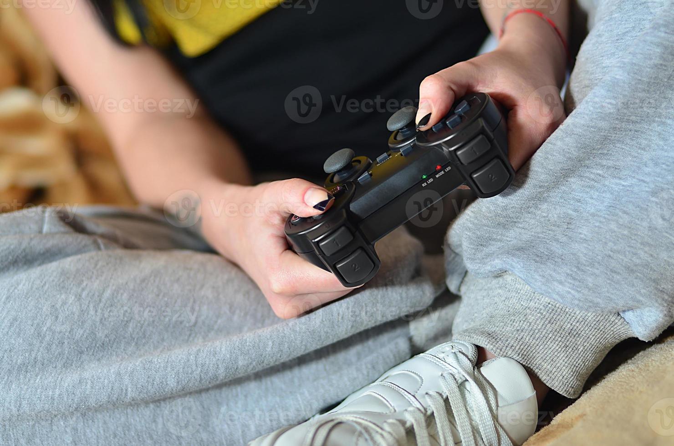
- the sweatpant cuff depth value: 49 centimeters.
